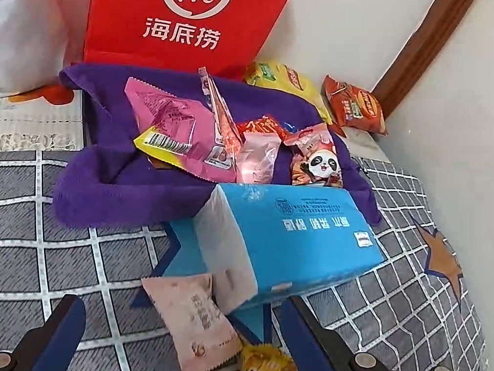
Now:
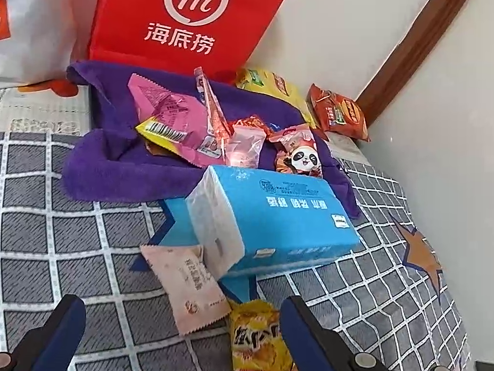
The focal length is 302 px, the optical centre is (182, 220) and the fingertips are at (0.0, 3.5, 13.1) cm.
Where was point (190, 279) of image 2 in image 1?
[197, 318]
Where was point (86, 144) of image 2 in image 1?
[79, 163]
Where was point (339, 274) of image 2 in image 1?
[359, 292]
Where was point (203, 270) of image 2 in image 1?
[211, 306]
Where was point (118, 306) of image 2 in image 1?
[118, 349]
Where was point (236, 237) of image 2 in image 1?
[248, 270]
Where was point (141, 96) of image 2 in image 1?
[139, 103]
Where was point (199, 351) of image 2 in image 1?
out of view
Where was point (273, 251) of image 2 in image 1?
[290, 285]
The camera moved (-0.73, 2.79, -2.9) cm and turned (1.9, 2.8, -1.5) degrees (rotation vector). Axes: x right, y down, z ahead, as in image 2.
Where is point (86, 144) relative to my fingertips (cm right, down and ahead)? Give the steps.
In image 1: (79, 163)
Lens distortion: too large to triangulate
Depth ≈ 24.0 cm
Right of the camera ≈ -8.1 cm
Down from the camera ≈ -6.4 cm
From the fingertips = (right, down, depth) − fingertips = (-8.1, -6.4, 24.0) − (0.0, 3.5, 13.1) = (-8.1, -9.9, 10.9) cm
Between the fingers? no
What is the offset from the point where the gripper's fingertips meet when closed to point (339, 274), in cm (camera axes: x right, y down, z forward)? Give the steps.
In image 1: (359, 292)
Lens distortion: too large to triangulate
Depth ≈ 31.2 cm
Right of the camera ≈ 18.2 cm
Down from the camera ≈ 6.3 cm
From the fingertips = (right, down, depth) − fingertips = (18.2, 6.3, 31.2) − (0.0, 3.5, 13.1) = (18.2, 2.8, 18.1) cm
Between the fingers? no
